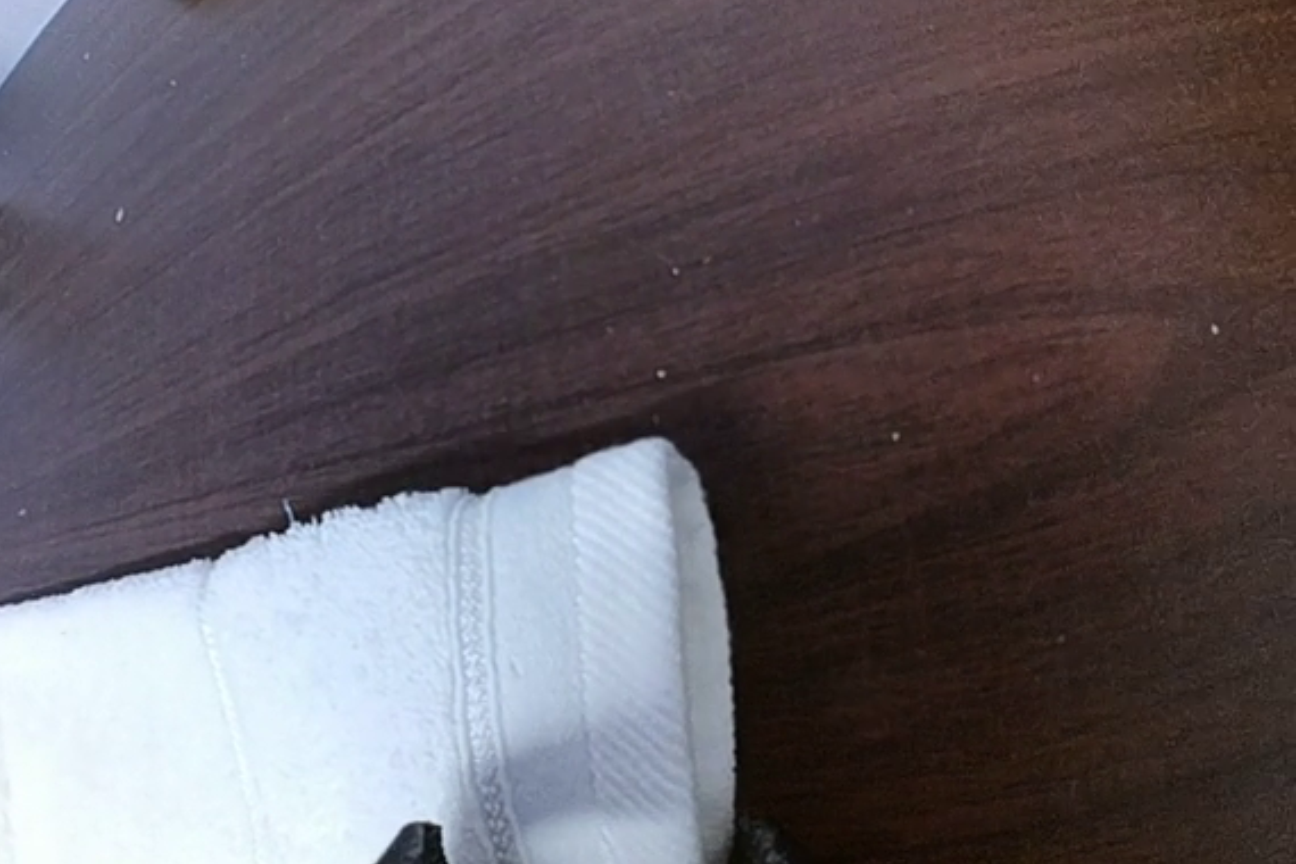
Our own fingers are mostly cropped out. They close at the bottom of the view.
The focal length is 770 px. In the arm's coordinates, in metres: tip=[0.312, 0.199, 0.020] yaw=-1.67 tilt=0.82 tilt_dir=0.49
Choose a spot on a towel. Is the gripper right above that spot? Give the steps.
Towel: pixel (155, 769)
Spot straight below the gripper: (592, 858)
Gap right in the image ~ -0.114 m
Gap up in the image ~ -0.004 m
Image right, in the arm's axes = (cos(yaw), sin(yaw)) = (cos(-1.67), sin(-1.67)) = (-0.099, -0.995)
Image up, in the arm's axes = (-sin(yaw), cos(yaw)) = (0.995, -0.099)
Move = gap right * image right + gap up * image up = -0.114 * (-0.099, -0.995) + (-0.004) * (0.995, -0.099) = (0.007, 0.114) m
New position = tip + move = (0.312, 0.199) + (0.007, 0.114) = (0.319, 0.313) m
Distance to move = sqrt(0.007**2 + 0.114**2) = 0.114 m
Lined up (within 0.02 m)? 0.114 >= 0.02, so no
